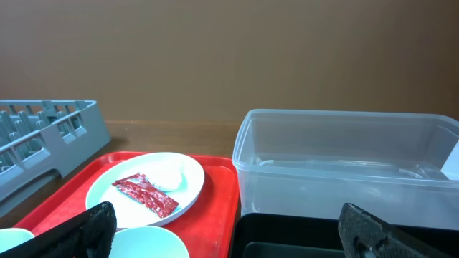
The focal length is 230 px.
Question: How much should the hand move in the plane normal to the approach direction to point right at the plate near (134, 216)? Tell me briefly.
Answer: Go 13.6 cm left and 18.4 cm down.

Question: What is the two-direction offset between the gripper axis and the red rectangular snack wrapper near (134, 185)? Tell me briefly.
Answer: The gripper should go 15.4 cm left and 17.3 cm down.

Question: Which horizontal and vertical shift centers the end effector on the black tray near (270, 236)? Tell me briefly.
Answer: Jog 5.2 cm right and 16.8 cm down.

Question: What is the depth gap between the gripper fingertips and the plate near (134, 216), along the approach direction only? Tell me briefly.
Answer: Approx. 18.0 cm.

